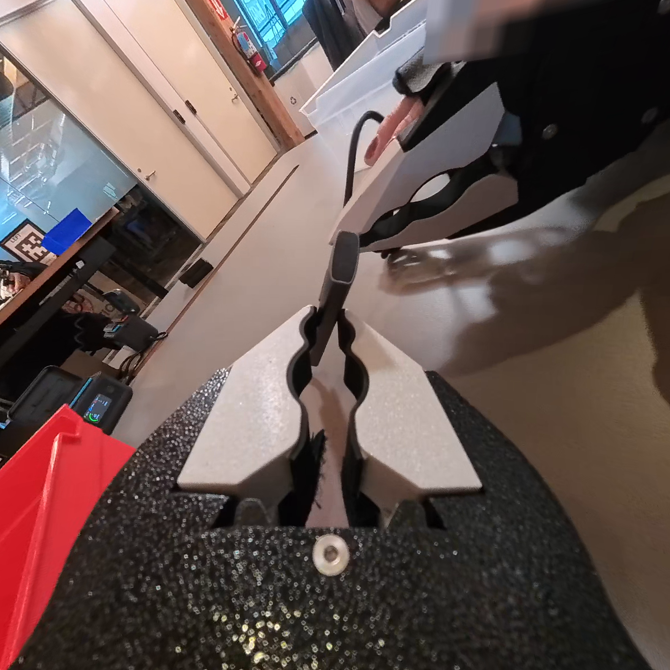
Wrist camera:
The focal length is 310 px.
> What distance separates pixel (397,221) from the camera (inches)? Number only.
7.0
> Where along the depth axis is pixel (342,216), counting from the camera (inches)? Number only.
6.9
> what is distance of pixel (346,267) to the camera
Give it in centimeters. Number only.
10.3
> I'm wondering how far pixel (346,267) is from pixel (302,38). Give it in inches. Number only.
220.5
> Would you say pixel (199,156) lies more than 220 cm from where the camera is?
Yes
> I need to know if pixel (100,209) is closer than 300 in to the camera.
Yes
